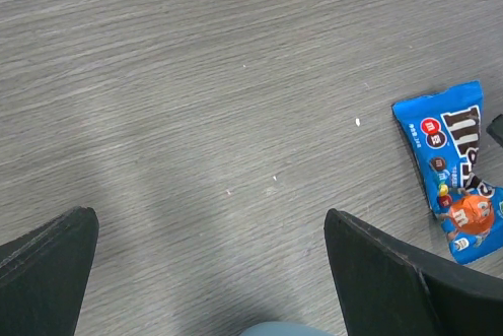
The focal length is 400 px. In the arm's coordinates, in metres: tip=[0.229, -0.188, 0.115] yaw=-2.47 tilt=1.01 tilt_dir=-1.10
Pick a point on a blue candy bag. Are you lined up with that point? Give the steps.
Blue candy bag: pixel (483, 217)
Spot straight below the gripper: (161, 215)
Gap right in the picture ≈ 0.227 m
Gap up in the picture ≈ -0.002 m
Picture right, in the arm's axes = (cos(yaw), sin(yaw)) = (cos(-2.47), sin(-2.47)) = (-0.783, -0.622)
Picture up, in the arm's axes = (-sin(yaw), cos(yaw)) = (0.622, -0.783)
Move = gap right × picture right + gap up × picture up = 0.227 × (-0.783, -0.622) + (-0.002) × (0.622, -0.783) = (-0.179, -0.140) m
New position = tip + move = (0.229, -0.188) + (-0.179, -0.140) = (0.050, -0.328) m
Distance to move = √((-0.179)² + (-0.140)²) = 0.227 m
Lined up (within 0.02 m)? 0.227 ≥ 0.02, so no
